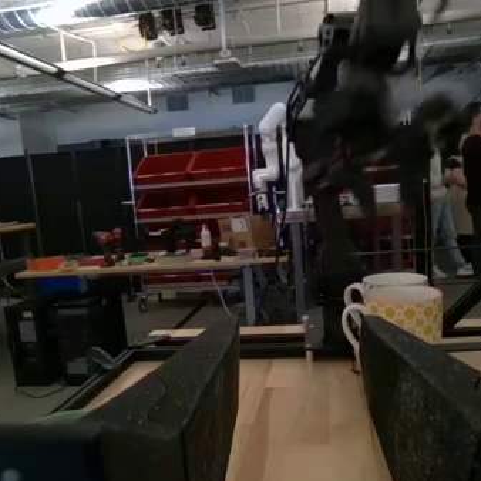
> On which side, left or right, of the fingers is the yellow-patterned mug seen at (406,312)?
right
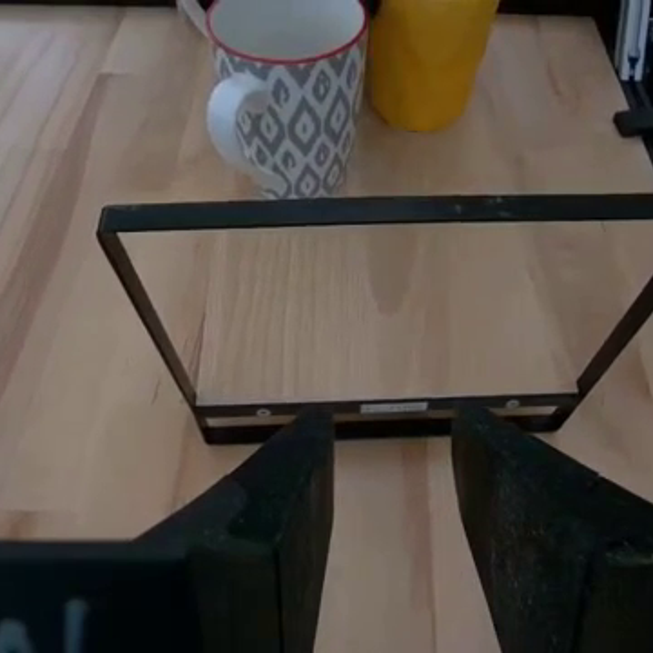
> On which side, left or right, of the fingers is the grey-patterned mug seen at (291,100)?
left
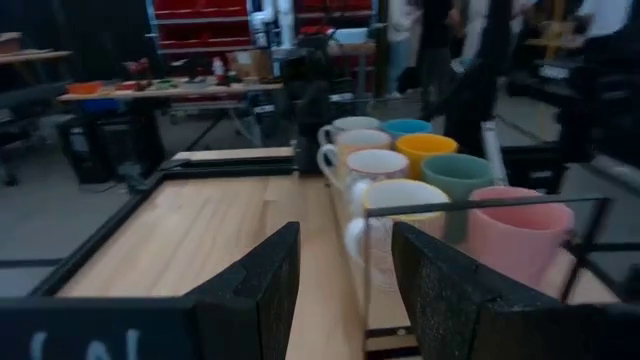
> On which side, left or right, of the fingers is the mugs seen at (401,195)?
right
